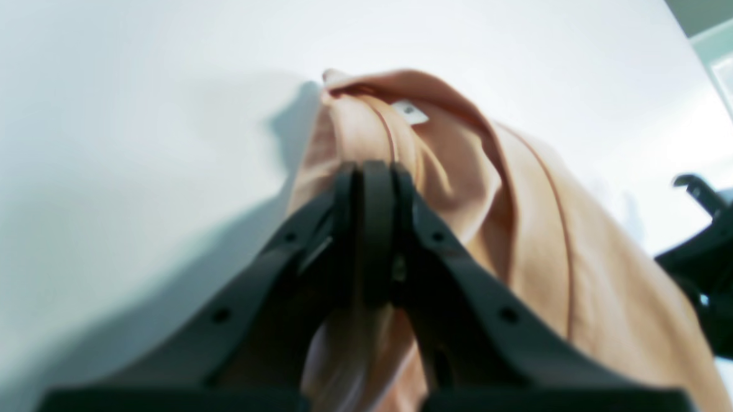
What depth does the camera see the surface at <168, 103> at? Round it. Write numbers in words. twelve centimetres
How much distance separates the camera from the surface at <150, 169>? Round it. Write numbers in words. eleven centimetres
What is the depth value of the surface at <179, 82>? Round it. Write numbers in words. twelve centimetres
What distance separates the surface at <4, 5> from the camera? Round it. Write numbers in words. ten centimetres
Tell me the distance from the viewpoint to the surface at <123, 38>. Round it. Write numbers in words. twelve centimetres
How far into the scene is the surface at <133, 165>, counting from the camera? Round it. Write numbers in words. eleven centimetres
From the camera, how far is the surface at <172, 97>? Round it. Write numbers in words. twelve centimetres
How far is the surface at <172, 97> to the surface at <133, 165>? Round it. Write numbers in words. three centimetres
